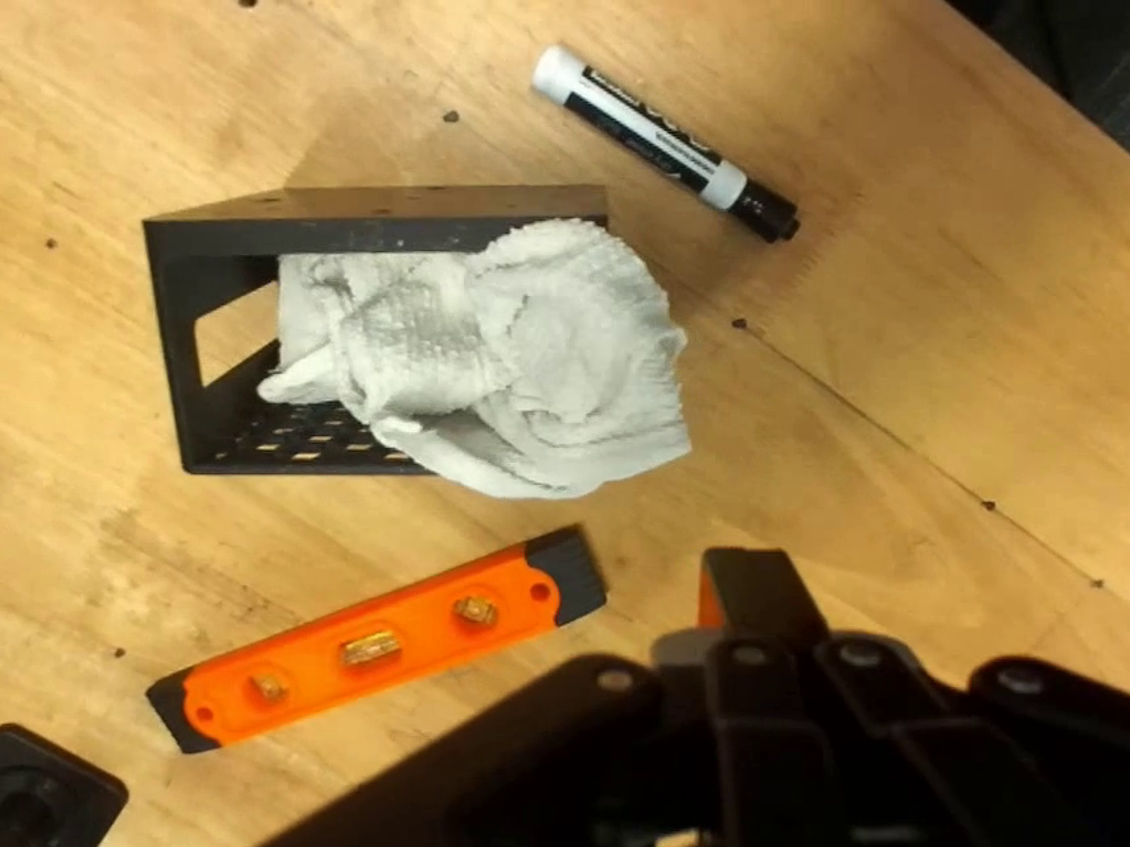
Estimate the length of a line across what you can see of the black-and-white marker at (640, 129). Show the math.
Actual span ≈ 11.9 cm
Opposite edges: (538, 61), (794, 232)
Apparent span = √((794 − 538)² + (232 − 61)²) = 308 px
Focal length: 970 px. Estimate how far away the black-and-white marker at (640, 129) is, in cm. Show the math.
Distance = focal length × actual span / apparent span = 970 × 11.9 / 308 = 37.5 cm
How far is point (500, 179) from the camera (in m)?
0.399
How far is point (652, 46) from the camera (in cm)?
38.0
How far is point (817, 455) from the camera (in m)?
0.437
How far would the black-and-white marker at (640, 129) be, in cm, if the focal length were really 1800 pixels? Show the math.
Distance = focal length × actual span / apparent span = 1800 × 11.9 / 308 = 69.5 cm
